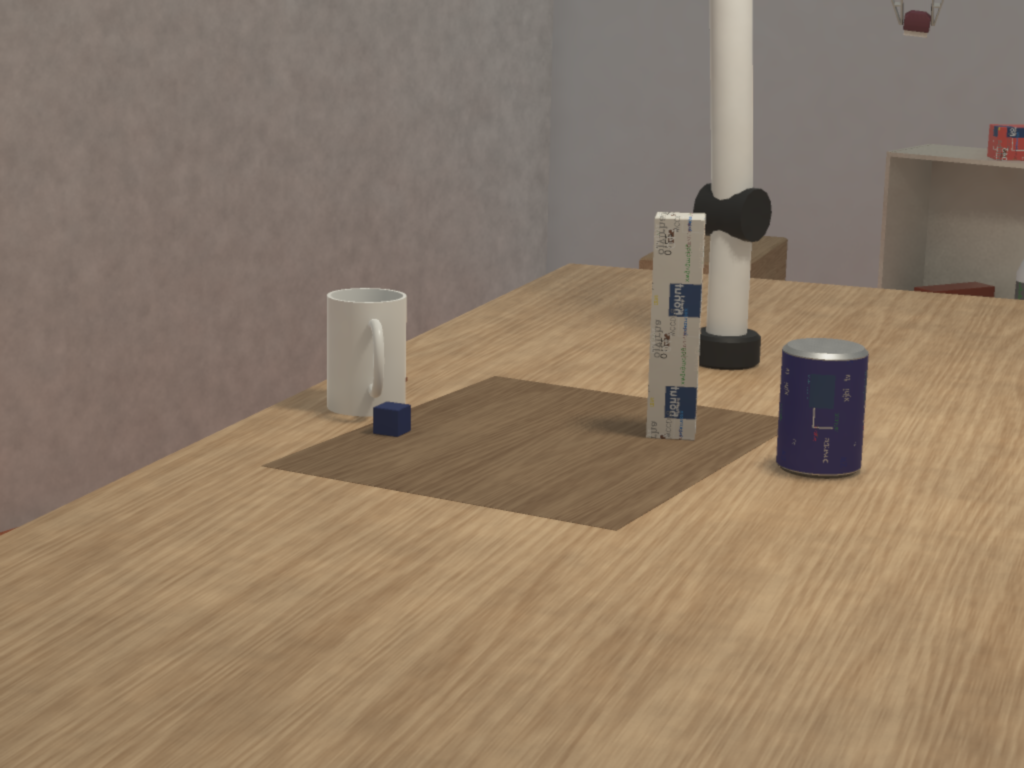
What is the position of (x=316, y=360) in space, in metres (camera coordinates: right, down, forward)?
(-0.522, -0.063, 5.049)

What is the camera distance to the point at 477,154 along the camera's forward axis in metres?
5.50

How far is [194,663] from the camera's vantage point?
3.885 ft

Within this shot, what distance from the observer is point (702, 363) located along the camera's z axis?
2.04 meters

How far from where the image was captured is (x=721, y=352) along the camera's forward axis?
2.02 meters

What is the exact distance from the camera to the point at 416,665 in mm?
1189

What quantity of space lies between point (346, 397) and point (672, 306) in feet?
1.07

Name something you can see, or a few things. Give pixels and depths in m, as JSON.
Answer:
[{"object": "mug", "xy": [365, 349], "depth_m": 1.788}, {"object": "box", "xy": [675, 325], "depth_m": 1.717}]

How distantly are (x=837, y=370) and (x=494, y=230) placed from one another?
4065 mm

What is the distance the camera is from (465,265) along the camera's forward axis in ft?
18.16

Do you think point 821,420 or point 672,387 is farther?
point 672,387

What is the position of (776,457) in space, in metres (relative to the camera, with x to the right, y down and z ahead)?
(0.232, 0.064, 1.657)

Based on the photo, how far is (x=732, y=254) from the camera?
2.02 meters

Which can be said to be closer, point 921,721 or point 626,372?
point 921,721

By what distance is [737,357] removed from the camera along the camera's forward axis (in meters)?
2.03

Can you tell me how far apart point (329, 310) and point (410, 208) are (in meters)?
3.51

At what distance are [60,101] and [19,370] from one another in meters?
0.61

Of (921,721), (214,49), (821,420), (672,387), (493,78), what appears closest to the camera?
(921,721)
